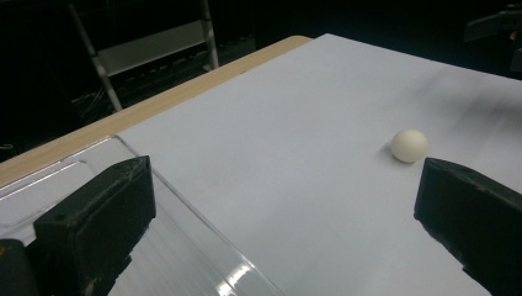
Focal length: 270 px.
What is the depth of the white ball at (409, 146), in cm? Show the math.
Real size ≈ 3.8 cm
Edge pixels: (409, 130), (409, 162)
Apparent size = 162 - 130 = 32 px
Depth = focal length · real size / apparent size = 270 · 3.8 / 32 = 32.1 cm
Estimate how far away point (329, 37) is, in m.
0.66
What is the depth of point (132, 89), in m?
1.88
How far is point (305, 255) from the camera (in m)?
0.25
